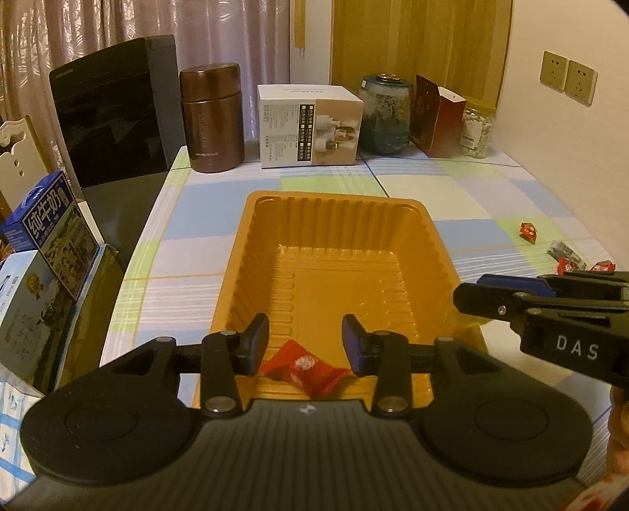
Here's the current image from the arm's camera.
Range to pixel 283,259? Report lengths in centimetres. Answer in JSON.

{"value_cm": 35.4}

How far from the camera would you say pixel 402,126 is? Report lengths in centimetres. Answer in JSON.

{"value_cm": 53.1}

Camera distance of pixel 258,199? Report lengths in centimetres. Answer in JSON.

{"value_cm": 33.2}

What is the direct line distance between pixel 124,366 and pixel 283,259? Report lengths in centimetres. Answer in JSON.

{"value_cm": 28.4}

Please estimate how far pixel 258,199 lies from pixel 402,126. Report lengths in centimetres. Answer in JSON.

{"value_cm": 36.9}

